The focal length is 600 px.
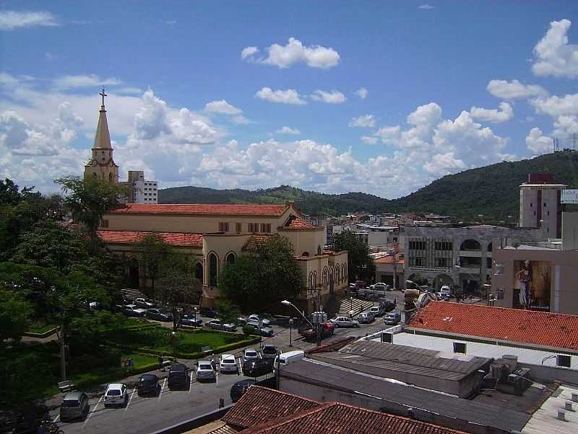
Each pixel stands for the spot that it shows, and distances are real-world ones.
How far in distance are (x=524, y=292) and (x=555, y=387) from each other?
14465 mm

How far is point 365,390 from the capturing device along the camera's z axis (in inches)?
634

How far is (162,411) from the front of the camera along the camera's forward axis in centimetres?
2455

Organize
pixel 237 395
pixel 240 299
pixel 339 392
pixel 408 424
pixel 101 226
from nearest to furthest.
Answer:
1. pixel 408 424
2. pixel 339 392
3. pixel 237 395
4. pixel 240 299
5. pixel 101 226

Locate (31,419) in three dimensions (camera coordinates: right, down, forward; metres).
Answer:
(-9.54, 7.51, 22.06)

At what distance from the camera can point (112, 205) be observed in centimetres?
5156

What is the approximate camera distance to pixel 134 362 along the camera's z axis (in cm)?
3216

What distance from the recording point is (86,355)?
32.9 meters

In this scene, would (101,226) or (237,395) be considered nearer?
(237,395)

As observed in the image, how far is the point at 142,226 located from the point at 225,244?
1235 centimetres

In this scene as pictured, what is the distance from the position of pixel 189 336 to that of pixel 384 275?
35895 millimetres

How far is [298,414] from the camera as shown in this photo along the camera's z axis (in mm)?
14781

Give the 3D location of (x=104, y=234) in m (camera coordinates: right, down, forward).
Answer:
(-17.29, 1.66, 55.78)

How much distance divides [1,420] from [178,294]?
1813cm

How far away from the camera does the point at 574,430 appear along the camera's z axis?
1482cm

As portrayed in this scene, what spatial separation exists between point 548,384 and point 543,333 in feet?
16.8

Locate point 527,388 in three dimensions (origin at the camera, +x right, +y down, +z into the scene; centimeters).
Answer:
(740, 532, 1845)

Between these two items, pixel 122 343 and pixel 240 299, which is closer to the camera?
pixel 122 343

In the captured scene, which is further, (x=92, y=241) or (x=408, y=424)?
(x=92, y=241)

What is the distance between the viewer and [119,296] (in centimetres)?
3906

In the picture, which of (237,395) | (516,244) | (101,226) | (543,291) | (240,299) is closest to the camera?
(237,395)

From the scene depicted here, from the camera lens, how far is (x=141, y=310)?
45438 millimetres

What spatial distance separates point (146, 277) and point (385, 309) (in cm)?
2094
